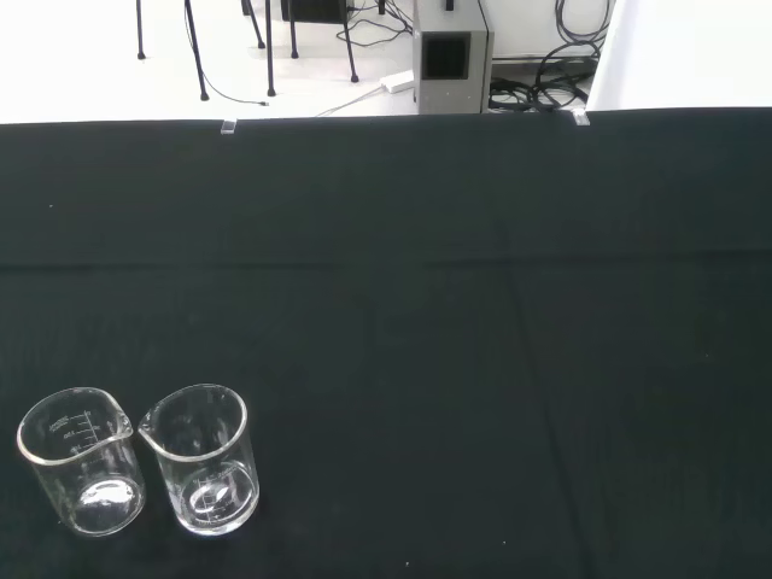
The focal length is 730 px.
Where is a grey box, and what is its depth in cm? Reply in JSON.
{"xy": [449, 56], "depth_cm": 216.9}
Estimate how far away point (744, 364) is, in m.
0.687
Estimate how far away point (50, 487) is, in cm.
51.2
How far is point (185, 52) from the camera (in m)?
2.869
